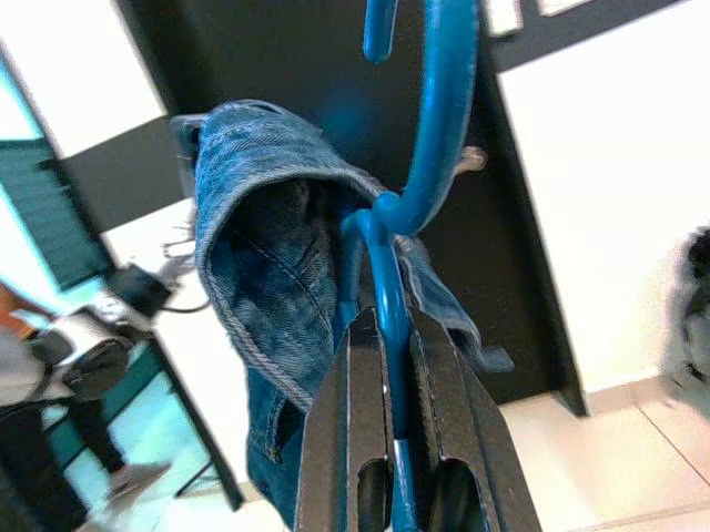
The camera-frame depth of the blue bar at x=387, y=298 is 9 cm.
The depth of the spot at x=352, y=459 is 6 cm.
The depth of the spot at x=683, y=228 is 101 cm.
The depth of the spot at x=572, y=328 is 110 cm.
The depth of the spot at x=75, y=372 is 38 cm.
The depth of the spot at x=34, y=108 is 104 cm.
